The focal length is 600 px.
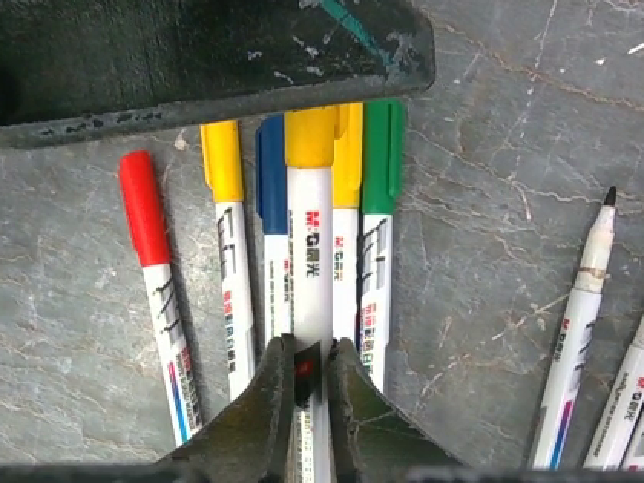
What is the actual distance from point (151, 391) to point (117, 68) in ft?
0.53

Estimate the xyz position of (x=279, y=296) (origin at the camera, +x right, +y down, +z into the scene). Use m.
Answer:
(-0.015, 0.020, 0.211)

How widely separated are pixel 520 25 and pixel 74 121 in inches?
6.61

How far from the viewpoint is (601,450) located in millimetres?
196

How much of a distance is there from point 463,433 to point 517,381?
0.03m

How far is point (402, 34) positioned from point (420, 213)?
114mm

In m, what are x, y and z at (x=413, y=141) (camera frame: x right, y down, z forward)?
(0.032, -0.035, 0.215)

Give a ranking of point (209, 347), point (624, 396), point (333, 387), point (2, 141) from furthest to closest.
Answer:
point (209, 347)
point (624, 396)
point (333, 387)
point (2, 141)

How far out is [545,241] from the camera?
8.20 inches

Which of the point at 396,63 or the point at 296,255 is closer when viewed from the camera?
the point at 396,63

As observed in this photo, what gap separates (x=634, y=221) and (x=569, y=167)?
28 mm

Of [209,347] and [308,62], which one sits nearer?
[308,62]

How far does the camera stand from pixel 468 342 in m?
0.21

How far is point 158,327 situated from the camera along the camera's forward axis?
21.7 cm

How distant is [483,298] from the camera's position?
0.691 ft

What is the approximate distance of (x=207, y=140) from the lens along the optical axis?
216 millimetres

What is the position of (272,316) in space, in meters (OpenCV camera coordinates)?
(-0.018, 0.027, 0.212)

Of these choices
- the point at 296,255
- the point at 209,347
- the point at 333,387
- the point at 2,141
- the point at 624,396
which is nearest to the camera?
the point at 2,141

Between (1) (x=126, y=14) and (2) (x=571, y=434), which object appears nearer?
(1) (x=126, y=14)

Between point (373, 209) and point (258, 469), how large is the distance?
0.14m

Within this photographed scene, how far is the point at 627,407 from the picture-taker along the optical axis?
194mm

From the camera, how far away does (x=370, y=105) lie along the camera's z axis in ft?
0.68

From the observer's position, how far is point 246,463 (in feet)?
0.24
